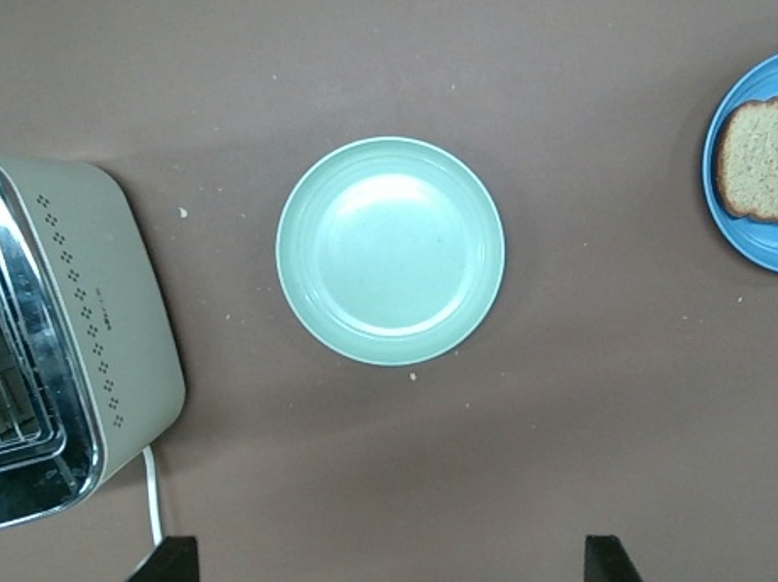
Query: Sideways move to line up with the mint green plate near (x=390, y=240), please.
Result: left: 3.1 centimetres
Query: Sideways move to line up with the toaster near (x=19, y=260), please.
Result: left: 25.1 centimetres
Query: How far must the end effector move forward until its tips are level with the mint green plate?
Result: 42.7 centimetres
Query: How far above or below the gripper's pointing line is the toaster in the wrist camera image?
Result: up: 6.7 centimetres
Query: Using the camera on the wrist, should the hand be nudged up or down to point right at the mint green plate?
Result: up
